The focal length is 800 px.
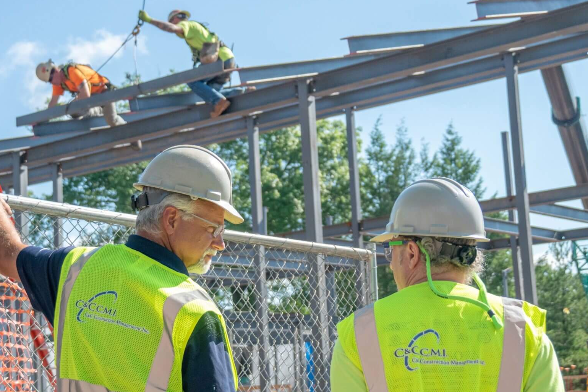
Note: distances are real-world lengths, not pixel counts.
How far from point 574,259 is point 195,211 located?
23760 millimetres

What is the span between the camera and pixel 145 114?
14.1 metres

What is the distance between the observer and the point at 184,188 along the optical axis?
2594mm

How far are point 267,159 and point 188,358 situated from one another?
35.5 meters

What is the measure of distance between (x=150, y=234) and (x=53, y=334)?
44 centimetres

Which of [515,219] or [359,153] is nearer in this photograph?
[515,219]

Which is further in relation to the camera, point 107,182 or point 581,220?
point 107,182

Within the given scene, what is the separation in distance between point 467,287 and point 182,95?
1025 cm

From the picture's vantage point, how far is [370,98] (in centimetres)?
1306

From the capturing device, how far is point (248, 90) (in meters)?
12.0

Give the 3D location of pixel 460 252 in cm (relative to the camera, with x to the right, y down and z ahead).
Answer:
(55, 19, 263)

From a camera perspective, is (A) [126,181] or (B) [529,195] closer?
(B) [529,195]

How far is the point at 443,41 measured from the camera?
10.1 meters

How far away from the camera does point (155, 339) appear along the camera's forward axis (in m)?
2.28

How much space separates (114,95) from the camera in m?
11.7

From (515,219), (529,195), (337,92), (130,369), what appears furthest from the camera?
(515,219)

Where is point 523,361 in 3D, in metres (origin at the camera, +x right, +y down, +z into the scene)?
(0.70, 0.50, 2.41)

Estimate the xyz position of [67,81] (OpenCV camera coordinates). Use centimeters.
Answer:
(-360, -181, 1271)

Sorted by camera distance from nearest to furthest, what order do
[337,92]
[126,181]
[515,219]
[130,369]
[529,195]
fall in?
[130,369], [337,92], [529,195], [515,219], [126,181]

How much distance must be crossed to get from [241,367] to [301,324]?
13.2 feet

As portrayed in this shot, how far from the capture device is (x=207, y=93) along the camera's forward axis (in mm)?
11716

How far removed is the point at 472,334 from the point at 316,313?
398cm

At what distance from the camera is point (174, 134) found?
14.3 metres
